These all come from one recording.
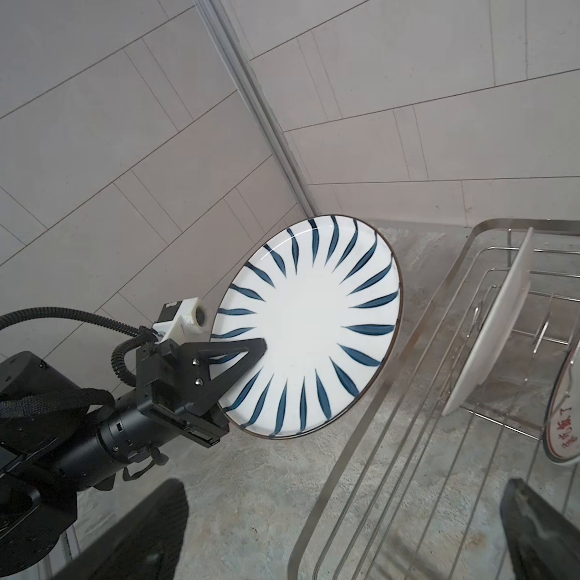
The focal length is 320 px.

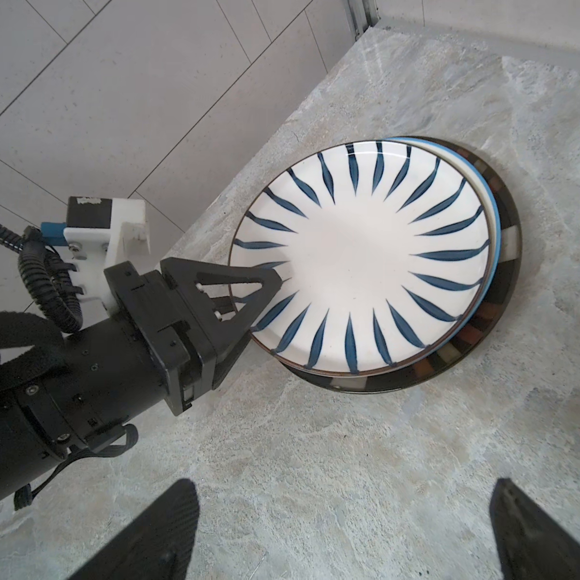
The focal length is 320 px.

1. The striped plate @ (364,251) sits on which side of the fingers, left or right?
Right
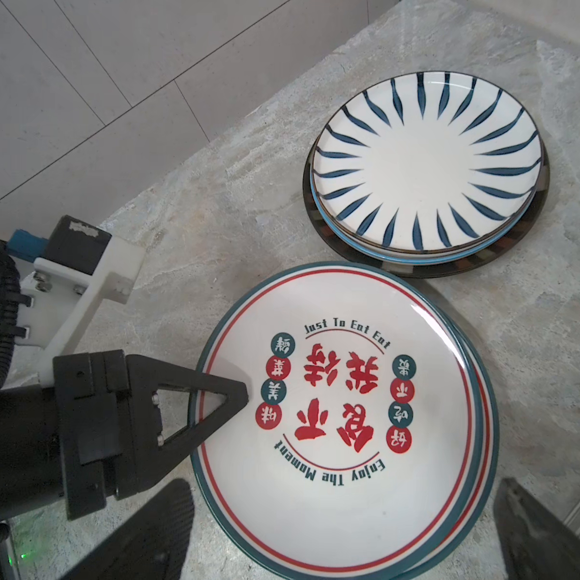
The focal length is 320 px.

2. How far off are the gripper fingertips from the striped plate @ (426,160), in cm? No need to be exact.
Approx. 29 cm
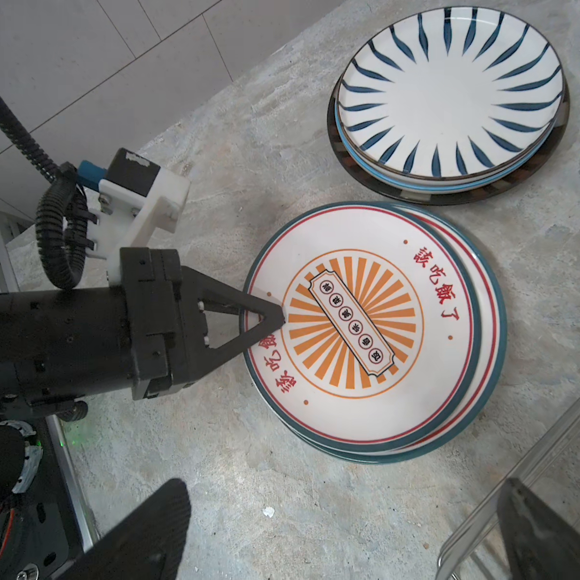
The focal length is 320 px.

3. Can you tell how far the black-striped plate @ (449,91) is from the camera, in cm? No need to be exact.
Approx. 32 cm
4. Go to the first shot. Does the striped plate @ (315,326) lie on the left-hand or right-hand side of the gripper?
Left
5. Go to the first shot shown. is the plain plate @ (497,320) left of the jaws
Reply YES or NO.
NO
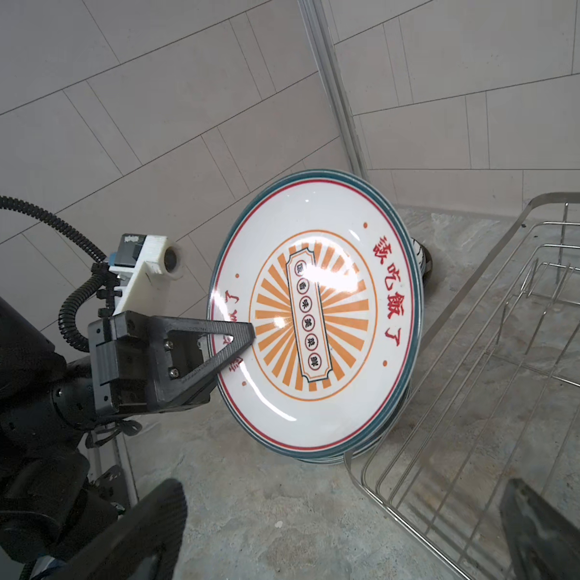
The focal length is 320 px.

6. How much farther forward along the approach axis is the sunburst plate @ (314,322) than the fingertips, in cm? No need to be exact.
Approx. 14 cm
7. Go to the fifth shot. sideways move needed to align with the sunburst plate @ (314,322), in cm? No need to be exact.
Left: 1 cm
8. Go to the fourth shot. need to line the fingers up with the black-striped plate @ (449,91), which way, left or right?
Right
